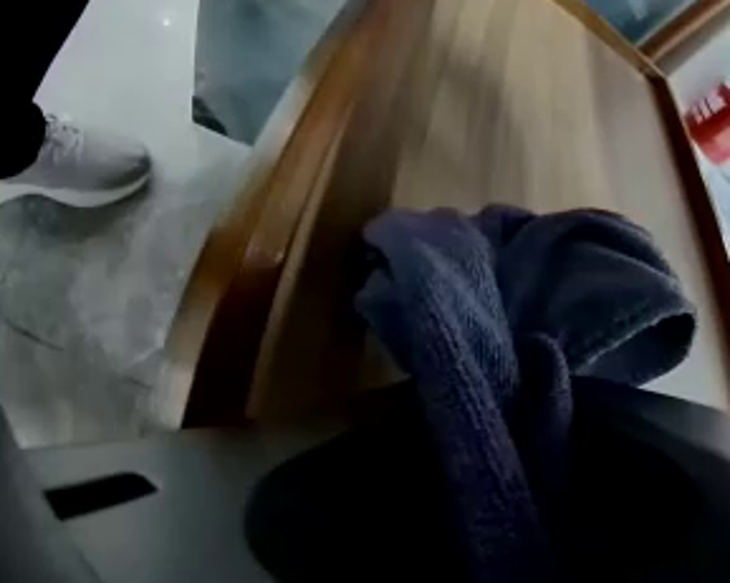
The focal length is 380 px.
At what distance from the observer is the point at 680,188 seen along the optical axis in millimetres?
231

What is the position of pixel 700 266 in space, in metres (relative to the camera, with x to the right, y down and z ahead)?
(0.234, -0.006, 0.204)

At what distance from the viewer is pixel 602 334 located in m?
0.096

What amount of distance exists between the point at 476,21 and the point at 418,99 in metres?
0.098

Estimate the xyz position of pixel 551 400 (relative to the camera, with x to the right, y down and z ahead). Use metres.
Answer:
(0.045, 0.030, 0.090)

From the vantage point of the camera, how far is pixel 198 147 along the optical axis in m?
0.601

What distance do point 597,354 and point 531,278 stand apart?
3.0 cm

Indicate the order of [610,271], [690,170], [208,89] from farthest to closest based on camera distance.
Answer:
[208,89], [690,170], [610,271]

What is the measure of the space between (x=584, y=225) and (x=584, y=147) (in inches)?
5.69

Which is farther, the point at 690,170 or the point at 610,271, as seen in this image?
the point at 690,170

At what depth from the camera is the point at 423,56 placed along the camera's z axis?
0.179 meters

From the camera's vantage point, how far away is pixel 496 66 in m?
0.197

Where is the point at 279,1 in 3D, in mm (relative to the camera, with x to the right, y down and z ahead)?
(-122, -309, 373)

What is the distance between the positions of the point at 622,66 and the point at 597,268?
1.013ft

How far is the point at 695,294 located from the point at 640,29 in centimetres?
29.9

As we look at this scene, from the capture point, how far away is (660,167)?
23.1 cm

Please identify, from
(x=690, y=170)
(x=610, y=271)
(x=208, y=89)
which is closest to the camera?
(x=610, y=271)

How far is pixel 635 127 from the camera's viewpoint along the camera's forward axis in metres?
0.237

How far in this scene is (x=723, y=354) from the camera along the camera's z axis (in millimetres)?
179

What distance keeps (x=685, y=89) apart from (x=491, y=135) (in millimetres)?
363

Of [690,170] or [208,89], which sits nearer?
[690,170]

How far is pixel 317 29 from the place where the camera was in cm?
39.4
